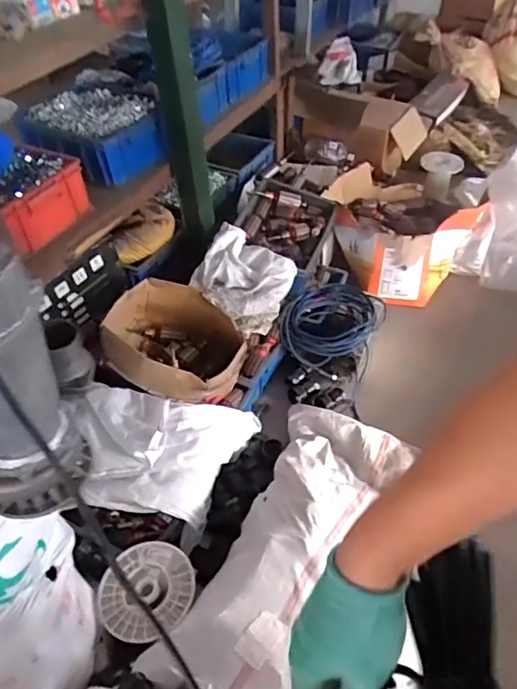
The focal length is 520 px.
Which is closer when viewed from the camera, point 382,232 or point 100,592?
point 100,592

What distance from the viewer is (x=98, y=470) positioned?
1338 millimetres

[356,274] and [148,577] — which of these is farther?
[356,274]

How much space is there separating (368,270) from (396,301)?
16.8cm

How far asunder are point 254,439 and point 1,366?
104.3 cm

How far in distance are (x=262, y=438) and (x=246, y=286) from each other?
1.589ft

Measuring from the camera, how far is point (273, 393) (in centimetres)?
175.9

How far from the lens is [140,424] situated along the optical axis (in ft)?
4.442

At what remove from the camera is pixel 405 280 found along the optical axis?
77.97 inches

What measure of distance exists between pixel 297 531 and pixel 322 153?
1.885 m

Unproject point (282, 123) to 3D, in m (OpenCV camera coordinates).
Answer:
(0.109, -1.024, 2.403)

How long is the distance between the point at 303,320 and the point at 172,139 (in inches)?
27.89

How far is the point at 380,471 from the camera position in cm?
148.4

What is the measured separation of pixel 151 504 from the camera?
128.0 centimetres

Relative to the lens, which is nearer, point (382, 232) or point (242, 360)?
point (242, 360)

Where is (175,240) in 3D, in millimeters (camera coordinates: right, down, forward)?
(-298, -375, 1865)

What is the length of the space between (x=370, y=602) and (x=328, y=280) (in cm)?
170.4

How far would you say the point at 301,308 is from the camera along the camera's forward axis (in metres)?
1.787

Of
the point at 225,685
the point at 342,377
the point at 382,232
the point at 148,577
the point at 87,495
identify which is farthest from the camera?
the point at 382,232

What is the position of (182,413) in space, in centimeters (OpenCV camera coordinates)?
(-20.8, 18.7, 141.5)

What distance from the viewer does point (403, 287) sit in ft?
6.553

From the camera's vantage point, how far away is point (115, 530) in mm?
1295

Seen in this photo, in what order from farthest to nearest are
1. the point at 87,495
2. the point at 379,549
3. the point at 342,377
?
the point at 342,377, the point at 87,495, the point at 379,549
